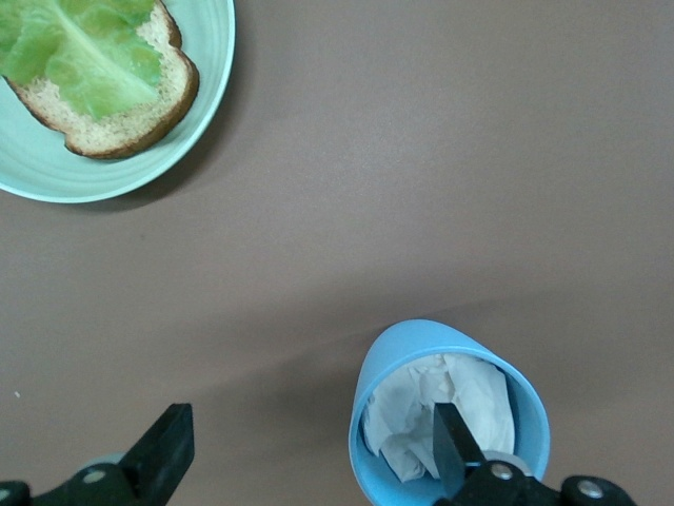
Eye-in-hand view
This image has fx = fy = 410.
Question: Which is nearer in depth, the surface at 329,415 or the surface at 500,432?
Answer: surface at 500,432

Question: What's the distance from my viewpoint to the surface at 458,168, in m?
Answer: 0.254

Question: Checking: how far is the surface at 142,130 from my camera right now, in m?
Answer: 0.240

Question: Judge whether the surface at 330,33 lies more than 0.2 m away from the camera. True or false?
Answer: True.

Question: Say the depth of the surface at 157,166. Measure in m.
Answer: 0.246

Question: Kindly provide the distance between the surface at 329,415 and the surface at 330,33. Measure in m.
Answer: 0.243

